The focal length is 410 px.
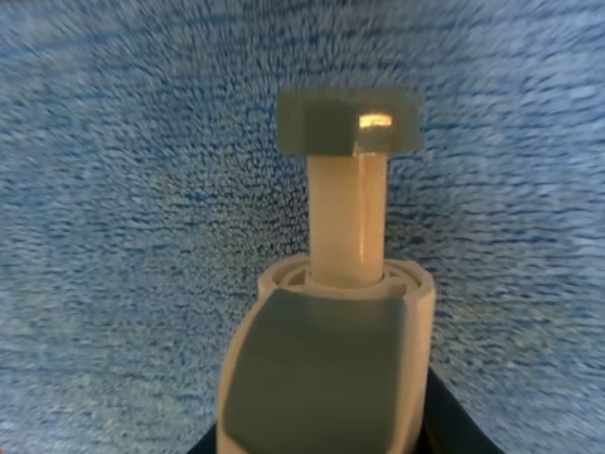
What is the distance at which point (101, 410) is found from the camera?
0.160 metres

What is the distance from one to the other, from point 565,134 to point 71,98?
130 mm

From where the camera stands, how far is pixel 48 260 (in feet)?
0.466

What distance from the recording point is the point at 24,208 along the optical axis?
13.8cm

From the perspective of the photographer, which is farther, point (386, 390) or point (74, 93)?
point (74, 93)

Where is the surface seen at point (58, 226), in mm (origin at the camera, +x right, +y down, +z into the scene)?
(-78, 0, 136)

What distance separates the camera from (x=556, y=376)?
0.351 feet

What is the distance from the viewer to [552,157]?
0.297 ft

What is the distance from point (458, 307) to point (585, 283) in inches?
1.25

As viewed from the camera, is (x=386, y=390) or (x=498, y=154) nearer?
(x=386, y=390)

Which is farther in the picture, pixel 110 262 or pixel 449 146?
pixel 110 262

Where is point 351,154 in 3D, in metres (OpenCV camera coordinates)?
(0.008, -0.012, 0.068)

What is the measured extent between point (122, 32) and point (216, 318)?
85mm

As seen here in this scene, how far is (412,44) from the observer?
91 millimetres

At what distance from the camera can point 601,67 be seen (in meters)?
0.082

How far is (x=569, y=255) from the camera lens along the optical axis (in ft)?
0.316

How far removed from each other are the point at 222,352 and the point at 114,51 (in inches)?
3.70
